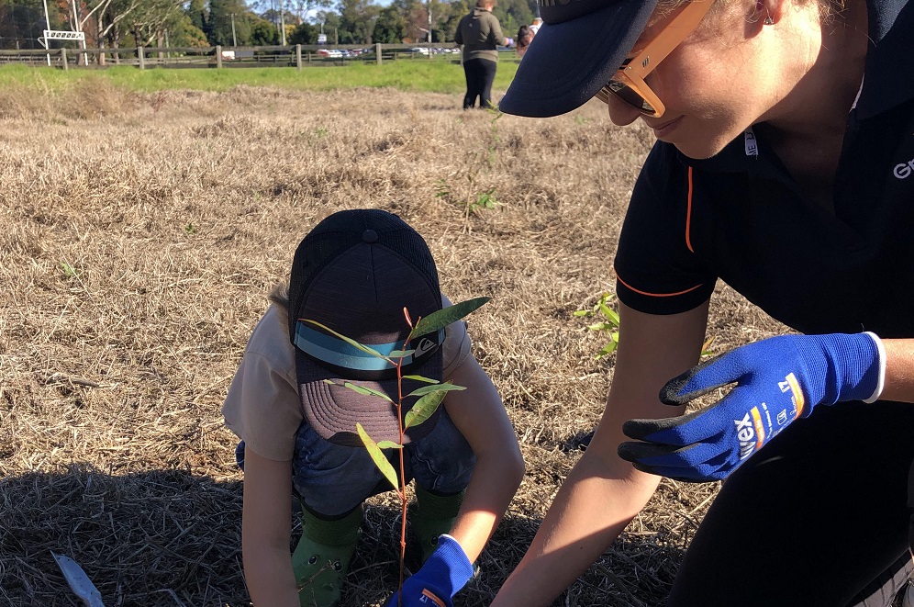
**Okay, the child's shorts near <363, 478> versus the glove cuff near <881, 368>: which one's closer to the camera?**
the glove cuff

